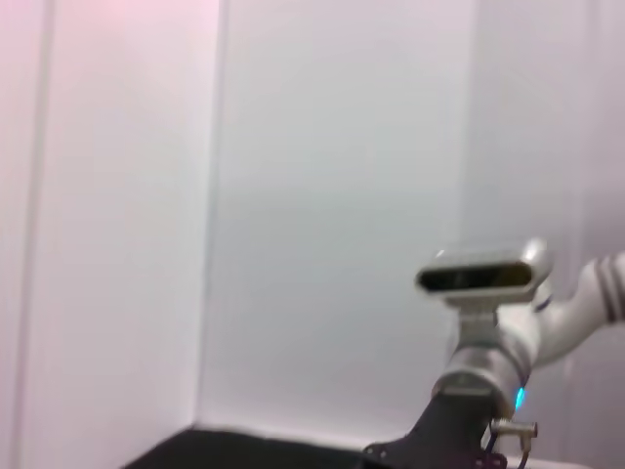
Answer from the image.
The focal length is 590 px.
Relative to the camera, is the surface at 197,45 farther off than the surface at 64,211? Yes
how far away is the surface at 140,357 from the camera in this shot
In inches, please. 30.3 inches
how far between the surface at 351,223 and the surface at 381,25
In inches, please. 11.6 inches
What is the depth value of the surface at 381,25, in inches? 34.7 inches
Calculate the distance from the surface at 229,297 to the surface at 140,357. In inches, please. 7.8 inches
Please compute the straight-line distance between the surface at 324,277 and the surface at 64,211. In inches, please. 16.3 inches
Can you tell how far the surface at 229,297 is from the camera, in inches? 36.7 inches
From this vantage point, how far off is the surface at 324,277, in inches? 35.8 inches
